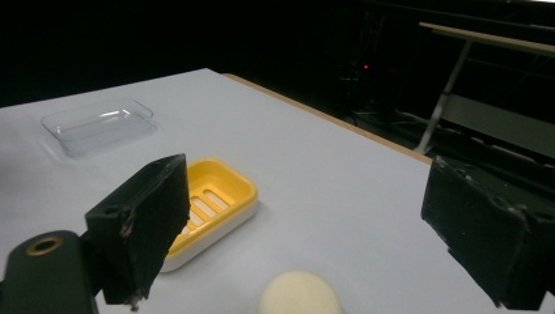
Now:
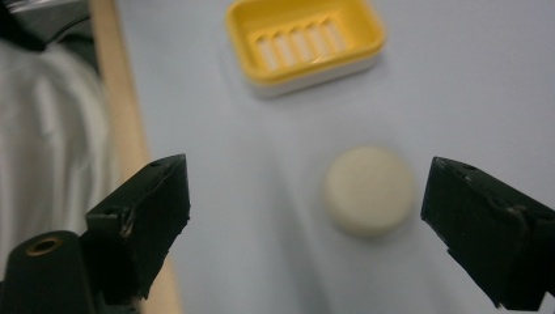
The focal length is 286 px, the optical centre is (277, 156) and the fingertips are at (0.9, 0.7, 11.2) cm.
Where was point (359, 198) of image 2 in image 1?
out of view
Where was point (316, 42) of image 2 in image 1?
[202, 210]
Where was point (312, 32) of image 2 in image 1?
[196, 203]
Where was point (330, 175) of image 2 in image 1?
[264, 304]
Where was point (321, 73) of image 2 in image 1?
[216, 231]
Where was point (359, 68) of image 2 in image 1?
[246, 217]
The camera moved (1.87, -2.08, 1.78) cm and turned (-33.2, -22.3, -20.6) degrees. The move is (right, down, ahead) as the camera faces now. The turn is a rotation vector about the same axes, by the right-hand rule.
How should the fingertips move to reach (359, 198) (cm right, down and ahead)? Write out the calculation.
Same point in image 1: out of view, so can't triangulate
Estimated depth: about 19.5 cm
Right of the camera = (x - centre x) * depth / focal length = (359 - 277) * 19.5 / 286 = 5.6 cm
Down from the camera = (y - centre y) * depth / focal length = (198 - 156) * 19.5 / 286 = 2.9 cm
Offset = (right, down, depth) - fingertips = (5.6, 2.9, 19.5) - (0.9, 0.7, 11.2) = (4.7, 2.2, 8.3) cm
Is that point where the fingertips would close? no
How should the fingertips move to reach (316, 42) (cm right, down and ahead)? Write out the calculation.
Same point in image 1: (202, 210)
Lens distortion: small
With the camera's turn undone = (202, 210) rotated by (33.2, 22.3, 20.6) degrees = (332, 29)
Parallax in x = 332 - 316 = 16 px
Pixels from centre = 332 - 277 = 55 px
Depth = (focal length * move right - pixels from centre * move ahead) / parallax = (286 * 1.87 - 55 * 1.78) / 16 = (534.82 - 97.9) / 16 = 436.92 / 16 = 27.3 cm
Right of the camera = (x - centre x) * depth / focal length = (316 - 277) * 27.3 / 286 = 3.7 cm
Down from the camera = (y - centre y) * depth / focal length = (42 - 156) * 27.3 / 286 = -10.9 cm
Offset = (right, down, depth) - fingertips = (3.7, -10.9, 27.3) - (0.9, 0.7, 11.2) = (2.8, -11.6, 16.1) cm
Is that point where the fingertips would close? no
